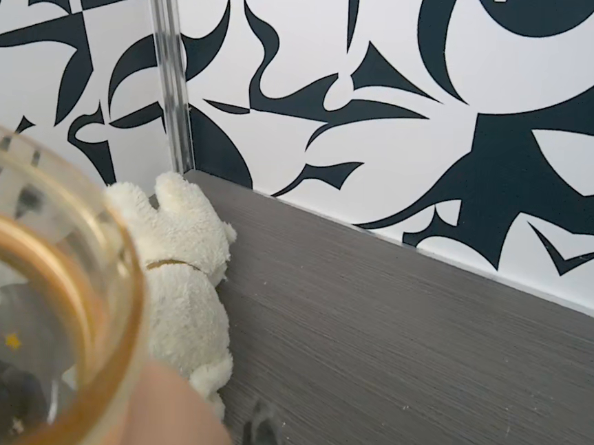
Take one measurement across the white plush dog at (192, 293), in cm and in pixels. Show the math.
Physical size ~ 24.2 cm
Edges: (159, 177), (220, 386)
Size in pixels = sqrt((220 - 159)**2 + (386 - 177)**2) = 218 px
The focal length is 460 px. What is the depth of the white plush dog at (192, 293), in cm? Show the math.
Distance from the camera = focal length * physical size / size in pixels = 460 * 24.2 / 218 = 51.1 cm
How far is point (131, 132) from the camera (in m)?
0.790
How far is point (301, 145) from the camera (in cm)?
70.9
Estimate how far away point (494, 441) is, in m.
0.387
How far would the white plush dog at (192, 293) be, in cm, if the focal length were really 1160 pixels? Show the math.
Distance from the camera = focal length * physical size / size in pixels = 1160 * 24.2 / 218 = 128.8 cm
